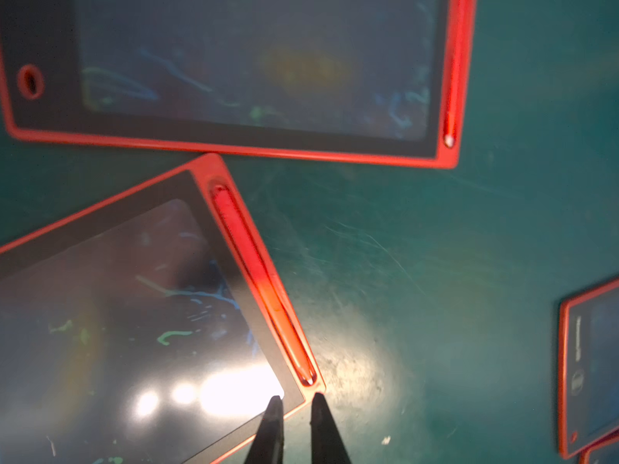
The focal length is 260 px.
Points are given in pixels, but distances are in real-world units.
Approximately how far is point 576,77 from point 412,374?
215 mm

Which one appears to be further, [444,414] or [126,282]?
[444,414]

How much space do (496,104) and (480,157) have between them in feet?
0.102

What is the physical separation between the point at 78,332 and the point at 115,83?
0.105 meters

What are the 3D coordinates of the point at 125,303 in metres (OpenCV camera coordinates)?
(-0.087, 0.032, 0.117)

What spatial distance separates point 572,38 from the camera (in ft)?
0.611

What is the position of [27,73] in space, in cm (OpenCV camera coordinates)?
(-11.2, -5.9, 10.3)

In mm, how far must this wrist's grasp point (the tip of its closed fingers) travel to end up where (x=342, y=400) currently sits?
84

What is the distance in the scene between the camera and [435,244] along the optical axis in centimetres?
16.9

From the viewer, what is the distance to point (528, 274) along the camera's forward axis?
19.6cm

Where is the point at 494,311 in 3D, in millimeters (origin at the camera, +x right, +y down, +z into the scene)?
(132, 54, 189)

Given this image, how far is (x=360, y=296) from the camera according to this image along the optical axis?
15.6cm

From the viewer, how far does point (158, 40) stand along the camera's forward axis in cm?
11.5

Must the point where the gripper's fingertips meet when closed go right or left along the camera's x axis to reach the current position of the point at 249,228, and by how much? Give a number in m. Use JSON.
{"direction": "left", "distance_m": 0.026}

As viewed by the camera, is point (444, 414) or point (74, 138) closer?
point (74, 138)

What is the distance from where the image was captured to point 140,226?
117 mm

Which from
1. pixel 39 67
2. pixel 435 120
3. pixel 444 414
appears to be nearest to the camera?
pixel 39 67

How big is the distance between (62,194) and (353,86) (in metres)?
0.144

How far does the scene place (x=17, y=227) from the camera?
105 millimetres

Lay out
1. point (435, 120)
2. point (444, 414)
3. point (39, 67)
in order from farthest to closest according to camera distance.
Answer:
point (444, 414), point (435, 120), point (39, 67)

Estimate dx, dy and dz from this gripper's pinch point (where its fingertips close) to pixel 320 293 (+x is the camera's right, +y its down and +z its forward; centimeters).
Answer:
(1.0, -2.4, 5.7)

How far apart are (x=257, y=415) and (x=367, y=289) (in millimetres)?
93

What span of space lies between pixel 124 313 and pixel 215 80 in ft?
0.362

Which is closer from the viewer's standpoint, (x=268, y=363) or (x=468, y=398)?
(x=268, y=363)

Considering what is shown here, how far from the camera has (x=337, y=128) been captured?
141mm

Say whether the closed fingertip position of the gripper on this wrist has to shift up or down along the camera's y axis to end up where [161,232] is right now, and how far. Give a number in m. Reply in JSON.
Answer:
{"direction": "up", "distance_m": 0.057}

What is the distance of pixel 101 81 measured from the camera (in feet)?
0.360
